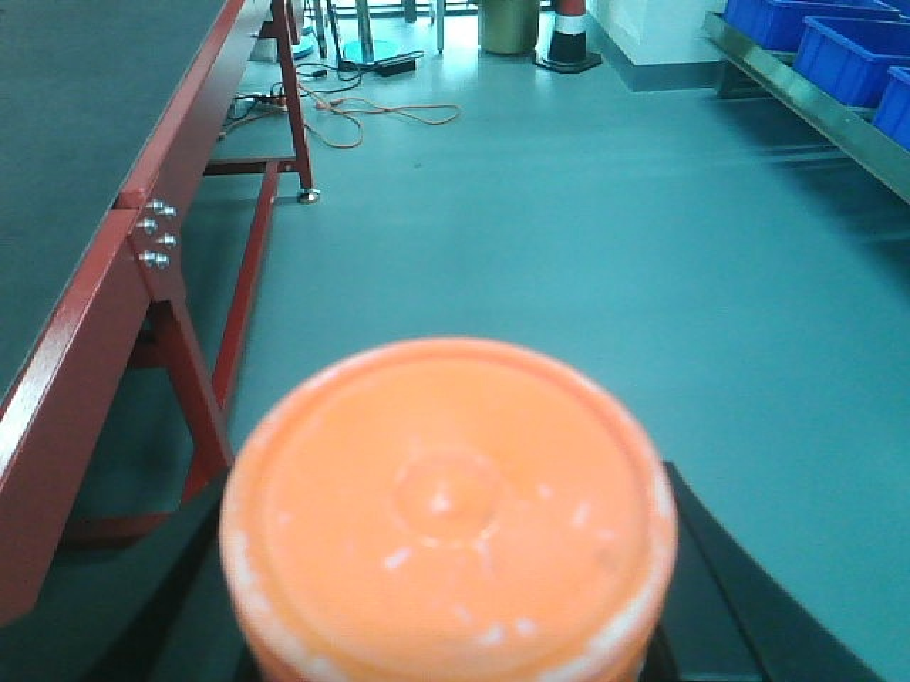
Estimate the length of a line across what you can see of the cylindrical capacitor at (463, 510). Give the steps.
Real size ≈ 5.5 cm
Endpoints: (222, 510), (674, 510)
Size in the image = 674 - 222 = 452 px
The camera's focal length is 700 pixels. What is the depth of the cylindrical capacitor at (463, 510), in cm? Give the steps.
Depth = focal length · real size / size in the image = 700 · 5.5 / 452 = 8.5 cm
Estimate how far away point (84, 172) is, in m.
0.839
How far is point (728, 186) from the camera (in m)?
2.256
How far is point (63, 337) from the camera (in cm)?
61.8
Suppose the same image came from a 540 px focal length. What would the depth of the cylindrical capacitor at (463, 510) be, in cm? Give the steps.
Depth = focal length · real size / size in the image = 540 · 5.5 / 452 = 6.6 cm
